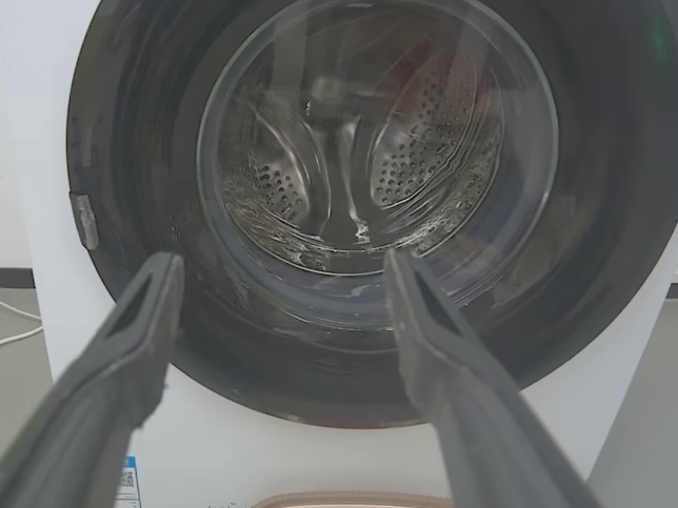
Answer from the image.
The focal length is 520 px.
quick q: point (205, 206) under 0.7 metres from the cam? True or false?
true
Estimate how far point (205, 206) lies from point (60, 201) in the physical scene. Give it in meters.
Just about 0.123 metres.
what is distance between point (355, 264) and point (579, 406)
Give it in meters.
The distance is about 0.295 metres.
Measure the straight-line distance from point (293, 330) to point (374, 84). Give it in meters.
Roughly 0.237 metres.
